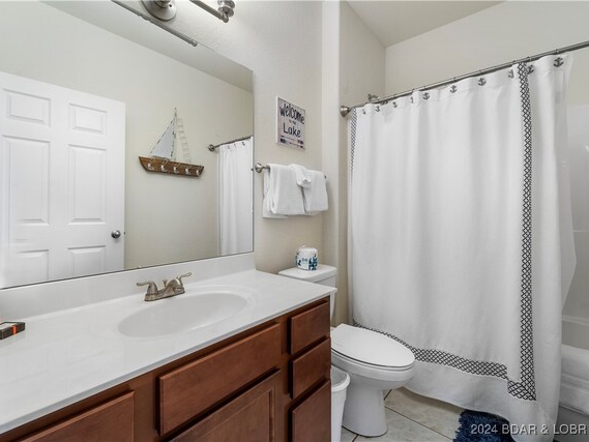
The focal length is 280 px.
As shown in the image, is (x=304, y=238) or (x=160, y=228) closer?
(x=160, y=228)

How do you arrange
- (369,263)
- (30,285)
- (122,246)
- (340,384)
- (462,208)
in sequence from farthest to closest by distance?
(369,263), (462,208), (340,384), (122,246), (30,285)

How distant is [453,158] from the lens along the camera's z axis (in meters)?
1.57

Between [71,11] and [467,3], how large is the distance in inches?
96.2

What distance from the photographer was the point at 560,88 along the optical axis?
1.33 metres

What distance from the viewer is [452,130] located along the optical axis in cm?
158

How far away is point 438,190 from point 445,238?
0.28 metres

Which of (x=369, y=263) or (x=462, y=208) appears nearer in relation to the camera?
(x=462, y=208)

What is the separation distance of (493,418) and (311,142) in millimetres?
1873

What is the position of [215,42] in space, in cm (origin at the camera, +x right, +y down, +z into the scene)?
(-37, -83, 128)

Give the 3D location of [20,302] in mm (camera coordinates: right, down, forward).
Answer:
(-771, 229, 759)

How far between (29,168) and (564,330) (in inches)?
112

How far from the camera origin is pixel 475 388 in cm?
152

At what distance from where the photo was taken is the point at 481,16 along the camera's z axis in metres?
2.11

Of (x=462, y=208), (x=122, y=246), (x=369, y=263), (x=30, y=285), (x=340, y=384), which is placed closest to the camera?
(x=30, y=285)

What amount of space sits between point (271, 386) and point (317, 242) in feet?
3.89

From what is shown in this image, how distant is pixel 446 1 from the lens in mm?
1989

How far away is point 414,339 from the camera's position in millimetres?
1679

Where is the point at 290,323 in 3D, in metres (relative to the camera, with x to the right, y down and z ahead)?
(-0.01, 0.33, 0.89)

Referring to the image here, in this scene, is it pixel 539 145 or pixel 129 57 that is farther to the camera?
pixel 539 145

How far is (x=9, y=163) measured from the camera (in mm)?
755

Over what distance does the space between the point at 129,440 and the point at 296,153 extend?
1.52 m

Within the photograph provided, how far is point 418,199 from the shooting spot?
167 cm
